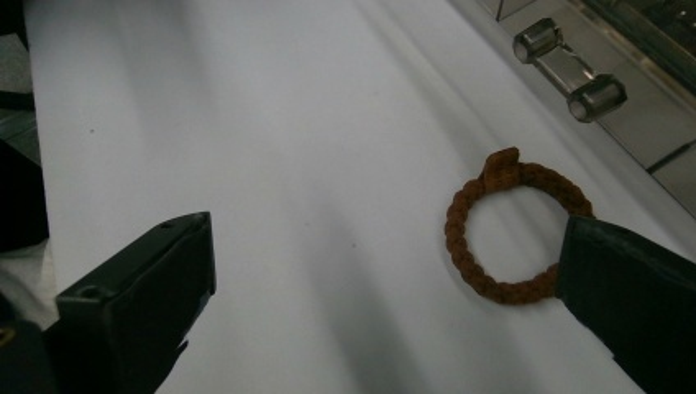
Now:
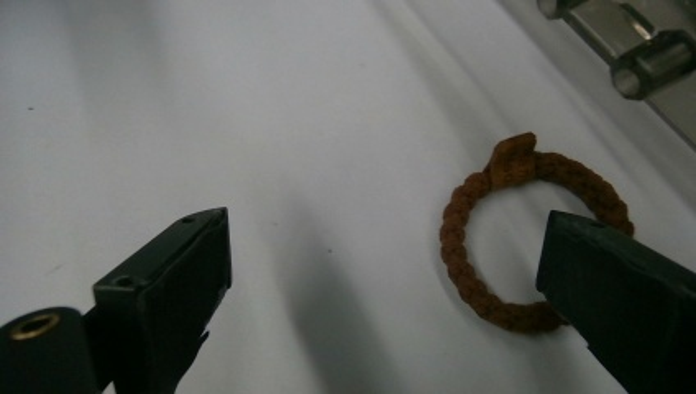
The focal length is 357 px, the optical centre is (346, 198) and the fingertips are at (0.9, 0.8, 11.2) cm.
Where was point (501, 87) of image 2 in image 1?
[490, 111]
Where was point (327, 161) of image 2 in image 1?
[349, 171]
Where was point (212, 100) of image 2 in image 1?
[248, 120]
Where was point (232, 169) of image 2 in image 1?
[268, 179]
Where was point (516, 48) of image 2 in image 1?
[501, 81]
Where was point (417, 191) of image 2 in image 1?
[425, 195]
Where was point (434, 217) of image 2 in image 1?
[440, 215]
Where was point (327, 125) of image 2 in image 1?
[347, 141]
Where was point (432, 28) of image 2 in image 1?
[433, 64]
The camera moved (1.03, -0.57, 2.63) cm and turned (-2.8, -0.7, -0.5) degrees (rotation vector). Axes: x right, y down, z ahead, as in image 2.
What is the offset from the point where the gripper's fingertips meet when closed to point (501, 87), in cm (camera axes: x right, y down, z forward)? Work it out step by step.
Match in image 1: (490, 111)
Lens distortion: small
Corrected for the turn = (490, 111) rotated by (2.8, 0.7, 0.5) degrees = (498, 93)
Disparity in y = 93 − 87 = 6 px, too small to triangulate
Depth ≈ 12.5 cm
Right of the camera = (x − centre x) × depth / focal length = (501 − 346) × 12.5 / 357 = 5.4 cm
Down from the camera = (y − centre y) × depth / focal length = (87 − 198) × 12.5 / 357 = -3.9 cm
From the fingertips = (right, down, depth) − fingertips = (5.4, -3.9, 12.5) − (0.9, 0.8, 11.2) = (4.5, -4.7, 1.3) cm
Is that point where the fingertips would close? no
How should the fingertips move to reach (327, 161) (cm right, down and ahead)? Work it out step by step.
Match in image 1: (349, 171)
Lens distortion: small
Corrected for the turn = (349, 171) rotated by (2.8, 0.7, 0.5) degrees = (354, 153)
Disparity in x = 354 − 327 = 27 px
Pixels from centre = 354 − 346 = 8 px
Depth = (focal length × move right − pixels from centre × move ahead) / disparity = (357 × 1.03 − 8 × 2.63) / 27 = (367.71 − 21.04) / 27 = 346.67 / 27 = 12.8 cm
Right of the camera = (x − centre x) × depth / focal length = (327 − 346) × 12.8 / 357 = -0.7 cm
Down from the camera = (y − centre y) × depth / focal length = (161 − 198) × 12.8 / 357 = -1.3 cm
From the fingertips = (right, down, depth) − fingertips = (-0.7, -1.3, 12.8) − (0.9, 0.8, 11.2) = (-1.6, -2.1, 1.6) cm
Is that point where the fingertips would close? no
